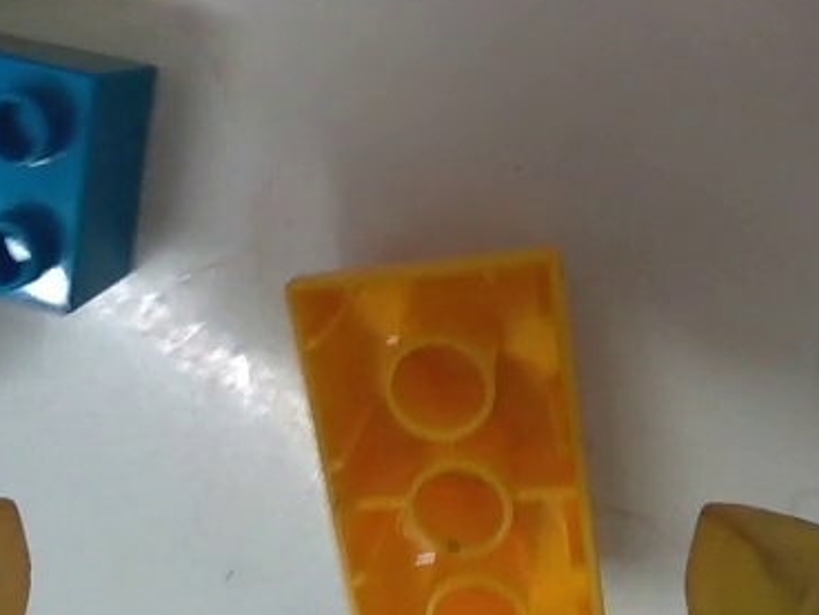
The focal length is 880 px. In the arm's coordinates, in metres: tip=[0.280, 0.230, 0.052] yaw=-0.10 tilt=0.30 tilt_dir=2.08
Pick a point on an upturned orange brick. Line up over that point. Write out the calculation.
Upturned orange brick: at (453, 493)
Spot straight below the gripper: (383, 467)
Offset right in the picture ≈ 0.009 m
Offset up in the picture ≈ -0.002 m
Picture right, in the arm's axes = (cos(yaw), sin(yaw)) = (cos(-0.10), sin(-0.10)) = (0.995, -0.100)
Picture up, in the arm's axes = (-sin(yaw), cos(yaw)) = (0.100, 0.995)
Move = offset right · picture right + offset up · picture up = 0.009 · (0.995, -0.100) + (-0.002) · (0.100, 0.995) = (0.009, -0.003) m
Goal = tip + move = (0.280, 0.230) + (0.009, -0.003) = (0.289, 0.227) m
Length of the move = √(0.009² + (-0.003)²) = 0.009 m
Lined up already (within 0.02 m)? 0.009 < 0.02, so yes
